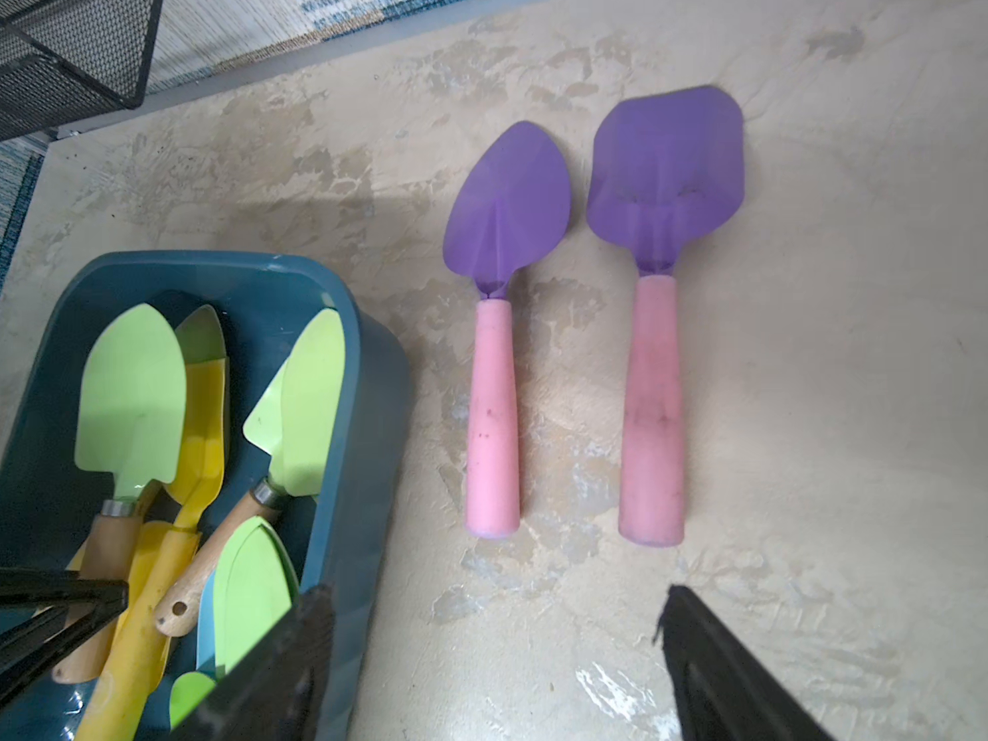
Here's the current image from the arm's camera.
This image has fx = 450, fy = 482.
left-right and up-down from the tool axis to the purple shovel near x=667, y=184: Right: 7.1 cm, up: 6.7 cm
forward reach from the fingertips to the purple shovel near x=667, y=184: 14.4 cm
